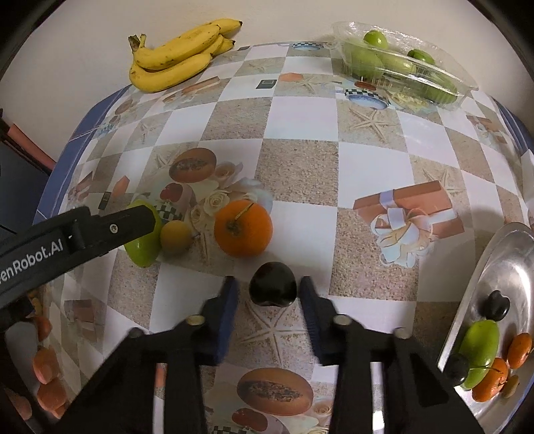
Q1. How much distance lies between the dark plum at (273, 288) and the mango at (144, 249), point to point?
Options: 0.097m | 0.051m
A1. 0.097m

Q2. What's the grasp width for the dark plum?
Options: 0.014m | 0.054m | 0.027m
A2. 0.027m

Q3. What's the camera's distance to the dark plum?
Options: 0.111m | 0.237m
A3. 0.111m

Q4. Report the depth value at the mango.
Options: 0.131m | 0.065m | 0.092m
A4. 0.131m

Q5. What is the depth value of the orange?
Options: 0.484m | 0.236m | 0.115m | 0.056m
A5. 0.115m

